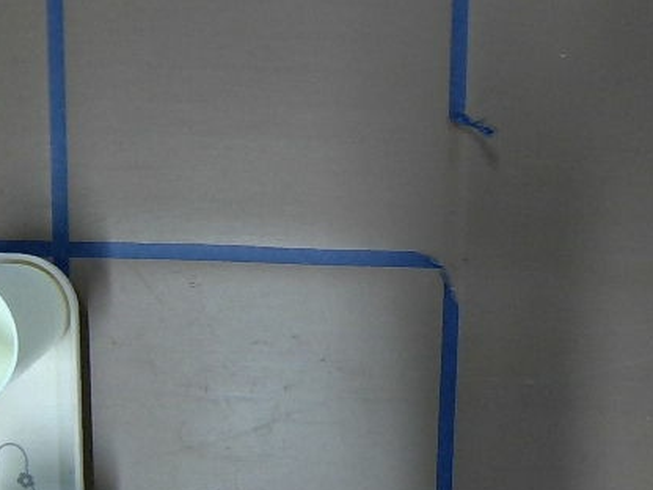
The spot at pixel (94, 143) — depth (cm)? Roughly 45.1 cm.
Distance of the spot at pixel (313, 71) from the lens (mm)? Looks like 434 mm.
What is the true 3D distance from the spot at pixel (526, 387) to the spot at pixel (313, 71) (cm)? It comes to 23.3 cm.
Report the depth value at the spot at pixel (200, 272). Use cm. Maybe 45.3 cm.
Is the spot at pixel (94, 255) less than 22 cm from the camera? No
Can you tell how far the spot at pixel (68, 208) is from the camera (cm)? The spot at pixel (68, 208) sits about 45.7 cm away.
